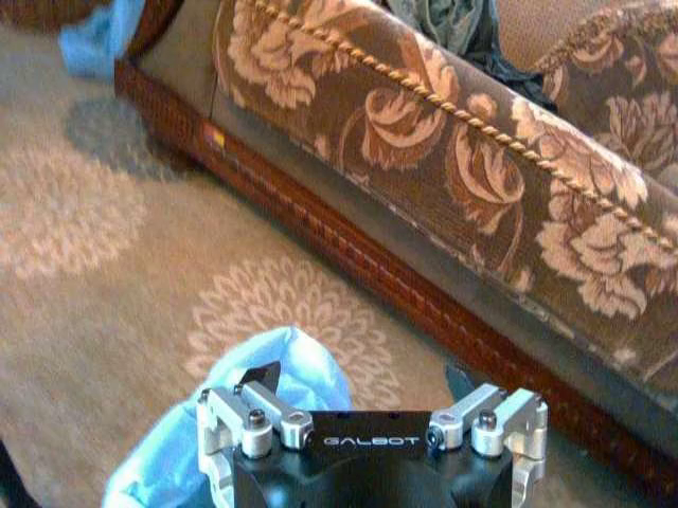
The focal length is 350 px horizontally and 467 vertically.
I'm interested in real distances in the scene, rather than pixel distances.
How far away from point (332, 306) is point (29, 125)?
2.597 feet

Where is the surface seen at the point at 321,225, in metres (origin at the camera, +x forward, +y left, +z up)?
(0.782, 0.046, 0.059)

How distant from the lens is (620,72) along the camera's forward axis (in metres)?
0.953

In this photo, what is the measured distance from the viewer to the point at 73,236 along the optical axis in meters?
0.677

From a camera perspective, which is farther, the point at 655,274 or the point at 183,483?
the point at 655,274

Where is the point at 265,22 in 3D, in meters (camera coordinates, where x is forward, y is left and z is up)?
(0.618, 0.138, 0.321)

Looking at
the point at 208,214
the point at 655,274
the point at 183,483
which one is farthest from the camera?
the point at 208,214

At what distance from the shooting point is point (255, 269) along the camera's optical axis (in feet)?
2.646

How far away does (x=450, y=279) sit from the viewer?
0.726m

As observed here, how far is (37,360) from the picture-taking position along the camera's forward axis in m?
0.521

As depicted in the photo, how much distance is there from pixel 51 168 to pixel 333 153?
642mm

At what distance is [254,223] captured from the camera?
903 mm

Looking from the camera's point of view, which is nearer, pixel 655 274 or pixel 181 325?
pixel 655 274

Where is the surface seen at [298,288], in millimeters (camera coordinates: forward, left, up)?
(820, 104, -49)

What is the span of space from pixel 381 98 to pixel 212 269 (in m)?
0.452

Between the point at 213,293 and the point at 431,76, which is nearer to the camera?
the point at 431,76

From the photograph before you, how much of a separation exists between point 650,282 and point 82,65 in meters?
1.422

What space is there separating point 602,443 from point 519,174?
508 millimetres

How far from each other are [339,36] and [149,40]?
0.481m

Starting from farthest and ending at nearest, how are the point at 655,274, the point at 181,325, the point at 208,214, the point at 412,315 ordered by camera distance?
the point at 208,214 → the point at 412,315 → the point at 181,325 → the point at 655,274

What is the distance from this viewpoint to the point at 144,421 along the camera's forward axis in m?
0.523

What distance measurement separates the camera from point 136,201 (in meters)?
0.801

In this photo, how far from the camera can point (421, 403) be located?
0.749 m
